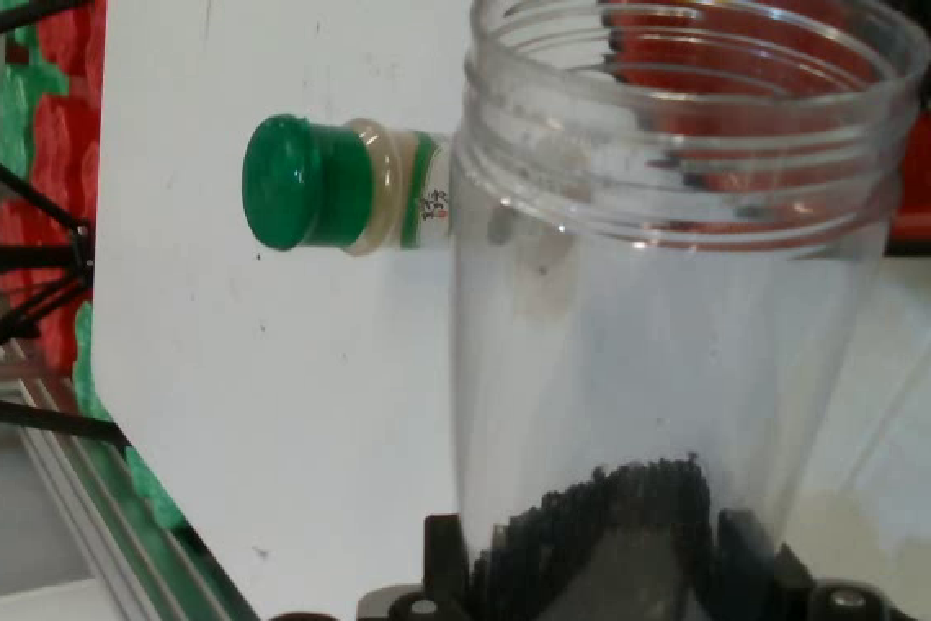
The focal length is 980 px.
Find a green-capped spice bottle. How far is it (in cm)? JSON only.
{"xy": [360, 187], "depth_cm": 27.1}
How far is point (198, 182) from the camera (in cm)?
56.4
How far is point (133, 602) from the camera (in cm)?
78.7
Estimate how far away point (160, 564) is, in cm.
79.9
